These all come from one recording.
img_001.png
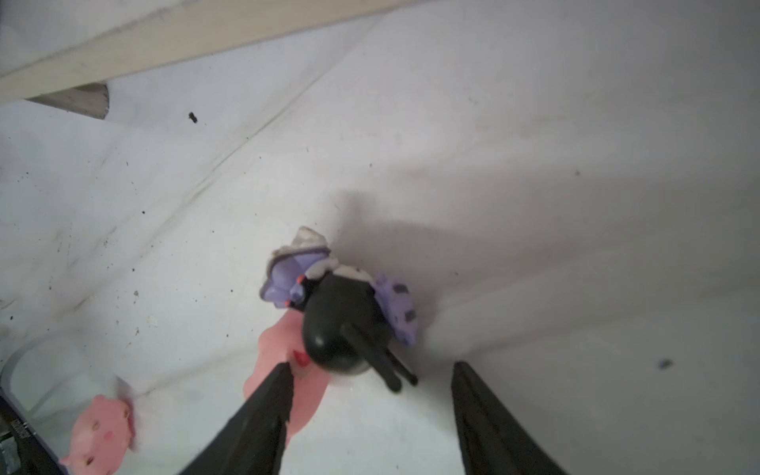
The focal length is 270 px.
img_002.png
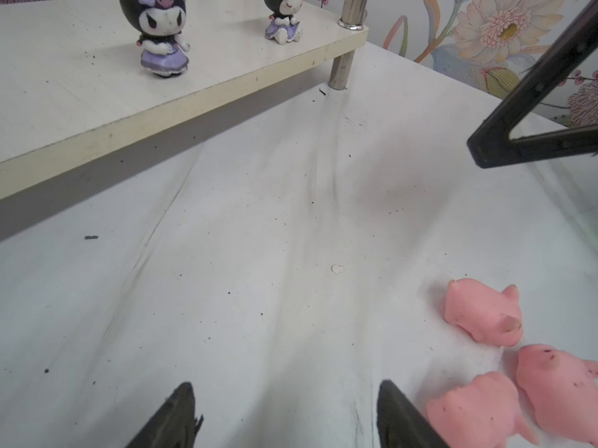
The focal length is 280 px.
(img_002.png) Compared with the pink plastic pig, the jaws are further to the left in the image.
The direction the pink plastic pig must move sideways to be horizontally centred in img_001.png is right.
